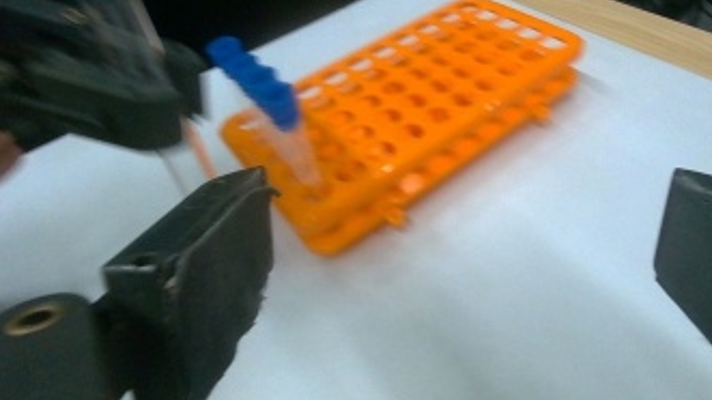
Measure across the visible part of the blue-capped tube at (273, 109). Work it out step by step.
Physical span ≈ 9.4 cm
Edge pixels: (230, 38), (319, 185)
Span in pixels = √((319 - 230)² + (185 - 38)²) = 172 px
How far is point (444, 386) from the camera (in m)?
0.227
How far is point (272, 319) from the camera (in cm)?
26.4
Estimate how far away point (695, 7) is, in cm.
155.0
